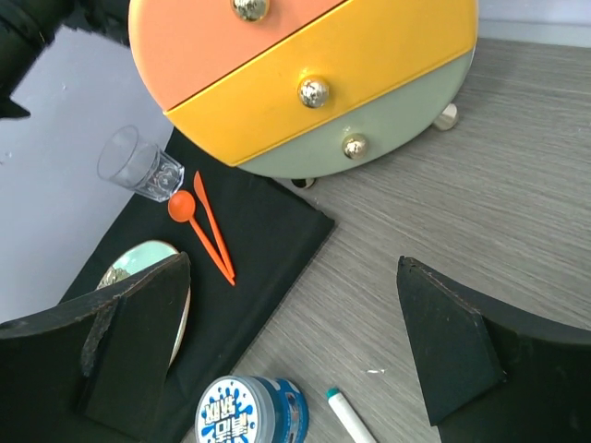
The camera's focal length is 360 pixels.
How far away is the drawer at x=367, y=46 from the hand's fingertips?

The fingertips are 16.3 centimeters from the drawer at x=367, y=46.

Right or left: which way to slide the gripper toward the round blue-patterned tin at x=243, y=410?

Going by the photo, left.

What's the camera's distance to the round blue-patterned tin?

It's 26.4 centimeters away.

